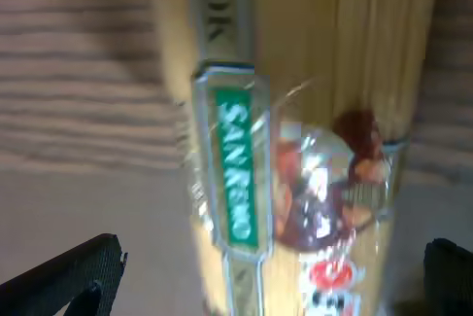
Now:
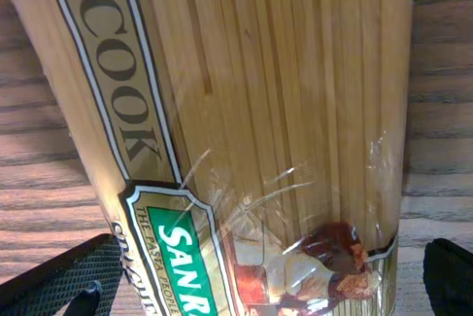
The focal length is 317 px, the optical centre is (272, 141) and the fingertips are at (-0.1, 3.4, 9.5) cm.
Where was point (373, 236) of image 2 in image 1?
[389, 128]
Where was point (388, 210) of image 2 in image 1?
[404, 109]
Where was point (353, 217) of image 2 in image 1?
[375, 109]
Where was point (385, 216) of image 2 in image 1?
[401, 113]
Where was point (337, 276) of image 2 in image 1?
[357, 158]
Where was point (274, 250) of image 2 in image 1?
[311, 126]
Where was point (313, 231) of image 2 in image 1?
[342, 114]
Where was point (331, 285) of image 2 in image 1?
[351, 167]
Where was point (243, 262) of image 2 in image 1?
[283, 136]
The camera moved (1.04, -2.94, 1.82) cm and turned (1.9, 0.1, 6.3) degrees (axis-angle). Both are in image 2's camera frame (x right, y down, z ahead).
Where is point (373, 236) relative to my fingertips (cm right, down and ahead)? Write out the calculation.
Match in image 1: (389, 128)
Lens distortion: small
Corrected for the turn = (389, 128) rotated by (-1.9, -0.1, -6.3) degrees = (387, 126)
Parallax in y = 126 - 236 = -110 px
Pixels from centre = 126 - 141 = -15 px
Depth = (focal length * move down - pixels from centre * move ahead) / parallax = (317 * (-2.94) - (-15) * 1.82) / (-110) = (-931.98 - (-27.3)) / (-110) = -904.68 / (-110) = 8.2 cm
Right of the camera = (x - centre x) * depth / focal length = (373 - 272) * 8.2 / 317 = 2.6 cm
Down from the camera = (y - centre y) * depth / focal length = (236 - 141) * 8.2 / 317 = 2.5 cm
Offset = (right, down, depth) - fingertips = (2.6, 2.5, 8.2) - (-0.1, 3.4, 9.5) = (2.7, -0.9, -1.3) cm
If I closed now, would that point be between the fingertips? maybe
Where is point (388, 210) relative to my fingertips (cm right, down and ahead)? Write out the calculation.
Match in image 1: (404, 109)
Lens distortion: small
Corrected for the turn = (404, 109) rotated by (-1.9, -0.1, -6.3) degrees = (399, 105)
Parallax in y = 105 - 210 = -105 px
Pixels from centre = 105 - 141 = -36 px
Depth = (focal length * move down - pixels from centre * move ahead) / parallax = (317 * (-2.94) - (-36) * 1.82) / (-105) = (-931.98 - (-65.52)) / (-105) = -866.46 / (-105) = 8.3 cm
Right of the camera = (x - centre x) * depth / focal length = (388 - 272) * 8.3 / 317 = 3.0 cm
Down from the camera = (y - centre y) * depth / focal length = (210 - 141) * 8.3 / 317 = 1.8 cm
Offset = (right, down, depth) - fingertips = (3.0, 1.8, 8.3) - (-0.1, 3.4, 9.5) = (3.1, -1.6, -1.2) cm
If I closed now, would that point be between the fingertips? no
